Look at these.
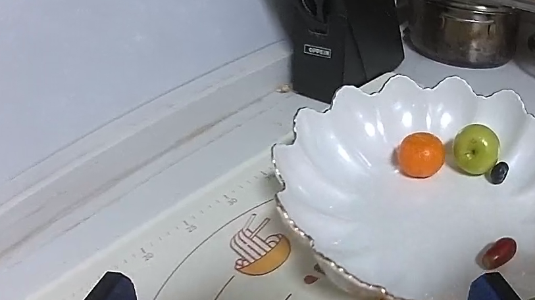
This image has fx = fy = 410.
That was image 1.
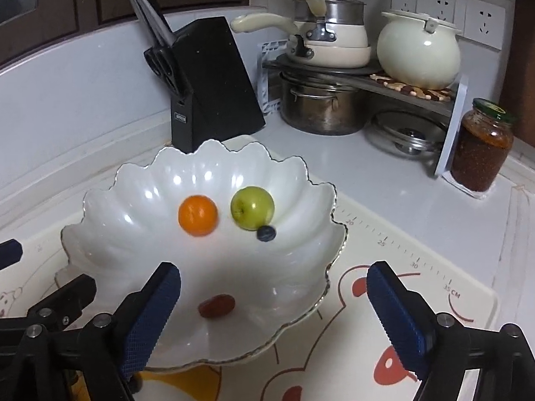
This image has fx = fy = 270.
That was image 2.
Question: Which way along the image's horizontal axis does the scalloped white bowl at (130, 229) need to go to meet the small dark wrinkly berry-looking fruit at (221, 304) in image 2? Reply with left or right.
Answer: right

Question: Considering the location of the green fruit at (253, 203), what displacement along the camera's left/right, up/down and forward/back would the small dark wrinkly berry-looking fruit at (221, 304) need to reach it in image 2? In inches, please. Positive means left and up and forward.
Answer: [-0.9, 3.3, 2.8]

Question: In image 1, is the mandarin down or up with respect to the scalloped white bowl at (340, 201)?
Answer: up

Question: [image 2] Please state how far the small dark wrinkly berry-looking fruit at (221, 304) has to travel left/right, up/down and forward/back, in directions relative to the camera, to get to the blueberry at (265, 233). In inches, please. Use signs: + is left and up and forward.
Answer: [-1.4, 2.1, 2.8]

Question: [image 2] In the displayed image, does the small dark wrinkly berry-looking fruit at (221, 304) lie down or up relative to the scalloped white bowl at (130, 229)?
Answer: down

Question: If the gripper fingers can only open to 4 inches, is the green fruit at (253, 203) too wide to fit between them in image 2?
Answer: No

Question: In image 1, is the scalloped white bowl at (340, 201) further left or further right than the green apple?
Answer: left

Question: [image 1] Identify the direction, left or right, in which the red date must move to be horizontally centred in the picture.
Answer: left

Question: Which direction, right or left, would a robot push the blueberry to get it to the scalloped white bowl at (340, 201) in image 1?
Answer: left

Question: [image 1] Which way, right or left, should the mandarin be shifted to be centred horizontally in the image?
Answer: left

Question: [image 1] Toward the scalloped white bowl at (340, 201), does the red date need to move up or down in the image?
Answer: up

